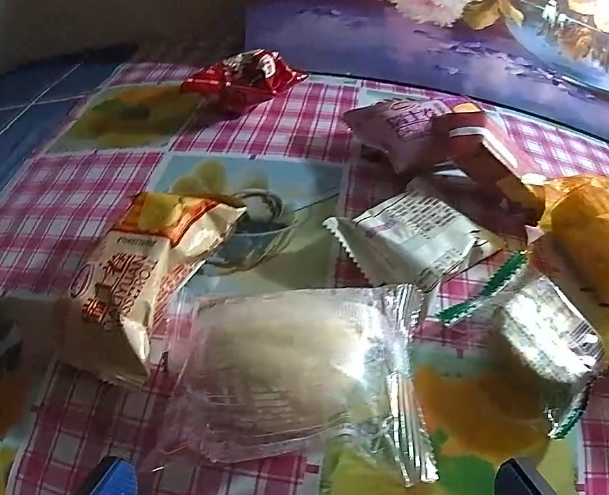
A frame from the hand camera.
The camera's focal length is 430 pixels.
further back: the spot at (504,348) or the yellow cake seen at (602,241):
The yellow cake seen at (602,241).
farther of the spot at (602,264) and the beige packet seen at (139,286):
The spot at (602,264).
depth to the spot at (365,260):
19.6 centimetres.
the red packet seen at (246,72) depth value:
28.9 centimetres.
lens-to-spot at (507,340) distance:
15.9 centimetres.
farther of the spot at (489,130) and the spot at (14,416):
The spot at (489,130).
